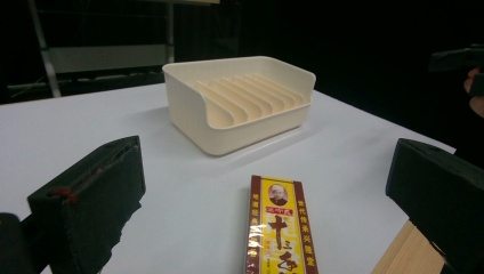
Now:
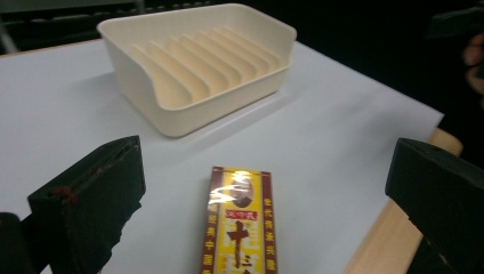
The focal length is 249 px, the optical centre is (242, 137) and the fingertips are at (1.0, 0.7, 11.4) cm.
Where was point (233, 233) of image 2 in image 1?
[274, 223]
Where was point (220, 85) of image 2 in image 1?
[256, 113]
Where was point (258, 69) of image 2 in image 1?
[285, 103]
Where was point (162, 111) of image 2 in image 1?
[209, 129]
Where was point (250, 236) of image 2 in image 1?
[288, 227]
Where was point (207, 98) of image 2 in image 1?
[246, 122]
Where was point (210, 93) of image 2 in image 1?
[248, 118]
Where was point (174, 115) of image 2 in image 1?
[218, 134]
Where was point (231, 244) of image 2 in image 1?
[272, 232]
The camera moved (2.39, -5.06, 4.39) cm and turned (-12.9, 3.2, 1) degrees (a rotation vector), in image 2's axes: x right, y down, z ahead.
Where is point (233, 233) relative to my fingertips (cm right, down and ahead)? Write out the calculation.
In image 1: (274, 223)
Lens distortion: small
Corrected for the turn = (274, 223) rotated by (12.9, -3.2, -1) degrees = (260, 163)
Shift in y = 163 - 233 = -70 px
Pixels from centre = 163 - 137 = 26 px
Depth = (focal length * move down - pixels from centre * move ahead) / shift = (249 * (-5.06) - 26 * 4.39) / (-70) = (-1259.94 - 114.14) / (-70) = -1374.08 / (-70) = 19.6 cm
Right of the camera = (x - centre x) * depth / focal length = (233 - 242) * 19.6 / 249 = -0.7 cm
Down from the camera = (y - centre y) * depth / focal length = (233 - 137) * 19.6 / 249 = 7.6 cm
From the fingertips = (right, down, depth) - fingertips = (-0.7, 7.6, 19.6) - (1.0, 0.7, 11.4) = (-1.7, 6.9, 8.2) cm
Would the fingertips close on that exact spot? no
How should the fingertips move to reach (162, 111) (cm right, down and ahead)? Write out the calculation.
In image 1: (209, 129)
Lens distortion: small
Corrected for the turn = (209, 129) rotated by (12.9, -3.2, -1) degrees = (193, 72)
Shift in y = 72 - 111 = -39 px
Pixels from centre = 72 - 137 = -65 px
Depth = (focal length * move down - pixels from centre * move ahead) / shift = (249 * (-5.06) - (-65) * 4.39) / (-39) = (-1259.94 - (-285.35)) / (-39) = -974.59 / (-39) = 25.0 cm
Right of the camera = (x - centre x) * depth / focal length = (162 - 242) * 25.0 / 249 = -8.0 cm
Down from the camera = (y - centre y) * depth / focal length = (111 - 137) * 25.0 / 249 = -2.6 cm
From the fingertips = (right, down, depth) - fingertips = (-8.0, -2.6, 25.0) - (1.0, 0.7, 11.4) = (-9.0, -3.3, 13.6) cm
Would the fingertips close on that exact spot? no
